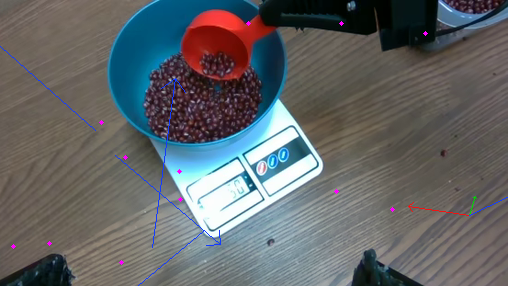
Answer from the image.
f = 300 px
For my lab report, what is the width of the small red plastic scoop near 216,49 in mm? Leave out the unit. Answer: 58
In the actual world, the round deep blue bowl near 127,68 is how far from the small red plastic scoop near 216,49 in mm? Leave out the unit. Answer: 96
